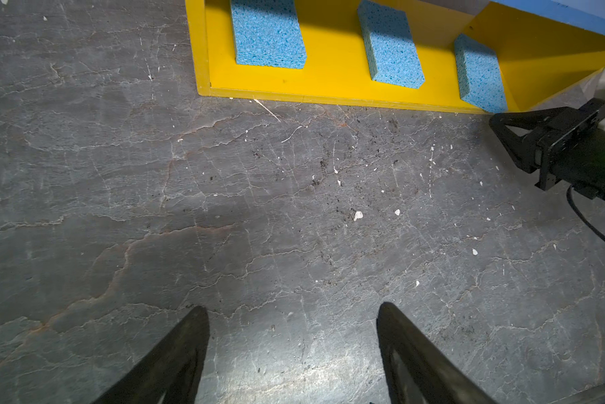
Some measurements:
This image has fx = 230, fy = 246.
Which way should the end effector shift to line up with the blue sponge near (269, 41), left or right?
left
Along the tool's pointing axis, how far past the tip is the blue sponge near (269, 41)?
22.0 centimeters
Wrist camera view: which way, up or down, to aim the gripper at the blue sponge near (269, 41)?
up
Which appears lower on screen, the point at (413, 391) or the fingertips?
the point at (413, 391)
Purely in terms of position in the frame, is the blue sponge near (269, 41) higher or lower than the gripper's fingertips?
higher
